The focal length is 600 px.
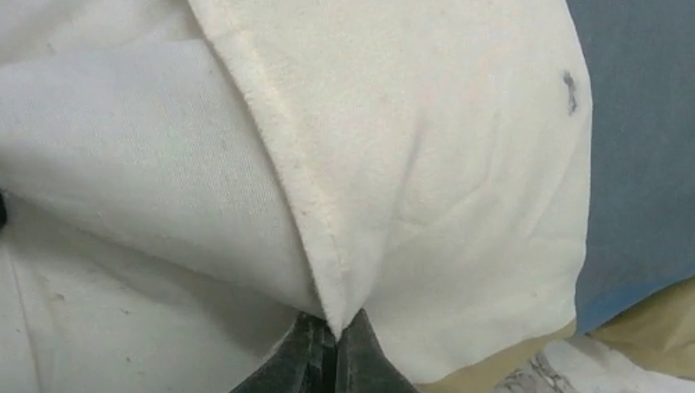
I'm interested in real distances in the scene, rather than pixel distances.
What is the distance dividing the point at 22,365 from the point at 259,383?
0.069 m

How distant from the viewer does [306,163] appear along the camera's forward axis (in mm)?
115

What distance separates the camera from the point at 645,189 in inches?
7.27

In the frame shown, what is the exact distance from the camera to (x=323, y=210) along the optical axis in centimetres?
11.6

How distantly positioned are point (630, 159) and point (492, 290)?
2.38 inches

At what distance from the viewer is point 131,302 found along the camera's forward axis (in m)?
0.137

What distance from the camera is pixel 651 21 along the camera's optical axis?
18.3 centimetres

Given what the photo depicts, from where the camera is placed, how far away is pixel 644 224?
0.190m

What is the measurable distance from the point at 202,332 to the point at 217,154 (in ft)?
0.160

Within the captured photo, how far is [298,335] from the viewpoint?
0.117m

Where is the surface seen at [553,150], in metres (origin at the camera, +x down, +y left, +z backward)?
(-0.012, -0.054, -0.158)

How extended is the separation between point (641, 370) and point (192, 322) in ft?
1.064

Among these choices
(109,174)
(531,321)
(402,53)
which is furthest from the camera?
(531,321)

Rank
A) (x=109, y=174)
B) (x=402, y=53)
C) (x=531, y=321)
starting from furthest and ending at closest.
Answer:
(x=531, y=321) → (x=402, y=53) → (x=109, y=174)

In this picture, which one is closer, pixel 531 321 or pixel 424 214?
pixel 424 214

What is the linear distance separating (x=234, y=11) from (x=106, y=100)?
0.030 m

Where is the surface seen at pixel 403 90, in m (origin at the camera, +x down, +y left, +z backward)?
(-0.022, -0.012, -0.129)

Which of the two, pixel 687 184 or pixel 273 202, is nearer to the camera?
pixel 273 202

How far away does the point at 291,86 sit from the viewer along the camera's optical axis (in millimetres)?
118

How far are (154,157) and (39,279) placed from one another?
47 mm

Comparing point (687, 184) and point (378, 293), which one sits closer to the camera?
point (378, 293)

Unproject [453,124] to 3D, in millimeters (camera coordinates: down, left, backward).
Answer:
(-16, -24, -136)

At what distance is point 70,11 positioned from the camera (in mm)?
124
